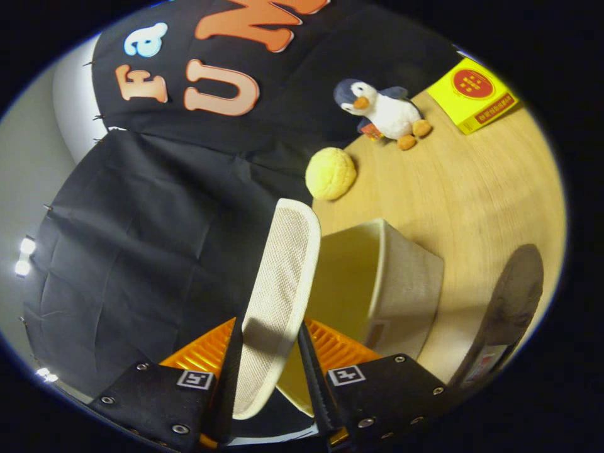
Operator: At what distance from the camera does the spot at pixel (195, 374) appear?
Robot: Close to 2.1 inches.
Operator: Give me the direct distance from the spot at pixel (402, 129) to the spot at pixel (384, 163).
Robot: Straight line: 5.0 inches.
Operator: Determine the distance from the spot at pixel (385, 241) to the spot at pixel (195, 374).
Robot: They're about 7.5 inches apart.
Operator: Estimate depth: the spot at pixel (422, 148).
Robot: 14.5 inches.
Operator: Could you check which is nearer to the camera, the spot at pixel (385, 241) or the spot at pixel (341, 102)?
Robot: It's the spot at pixel (385, 241).
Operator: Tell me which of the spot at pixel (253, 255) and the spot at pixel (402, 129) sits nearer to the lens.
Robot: The spot at pixel (402, 129) sits closer.
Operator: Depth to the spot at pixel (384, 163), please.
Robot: Looks like 18.9 inches.
